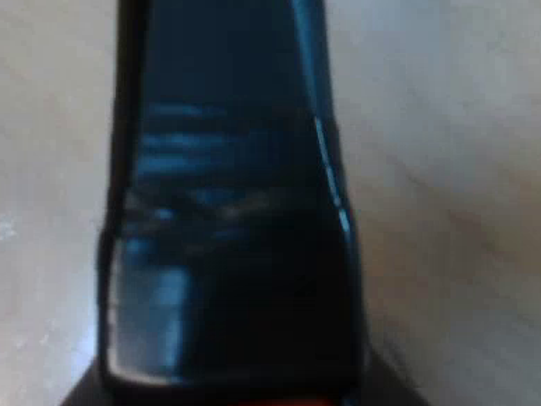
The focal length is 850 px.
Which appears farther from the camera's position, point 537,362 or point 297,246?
point 537,362

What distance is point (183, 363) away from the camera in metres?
0.082

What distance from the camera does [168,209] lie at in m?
0.083

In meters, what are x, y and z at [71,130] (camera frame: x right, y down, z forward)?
(-0.042, -0.015, 0.179)

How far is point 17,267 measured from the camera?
0.175m

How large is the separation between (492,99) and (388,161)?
26 millimetres

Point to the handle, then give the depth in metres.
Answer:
[219, 109], 0.084 metres

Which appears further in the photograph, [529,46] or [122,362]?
[529,46]

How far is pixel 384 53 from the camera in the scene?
186mm

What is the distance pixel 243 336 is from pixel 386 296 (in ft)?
0.329

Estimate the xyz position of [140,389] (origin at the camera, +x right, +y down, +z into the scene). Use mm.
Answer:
(-12, 18, 81)

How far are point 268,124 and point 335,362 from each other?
24 millimetres

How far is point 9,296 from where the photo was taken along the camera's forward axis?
17.4 centimetres

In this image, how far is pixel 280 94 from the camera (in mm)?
85

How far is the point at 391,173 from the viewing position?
182 millimetres

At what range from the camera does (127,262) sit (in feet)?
0.269

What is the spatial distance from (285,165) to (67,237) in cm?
10.2
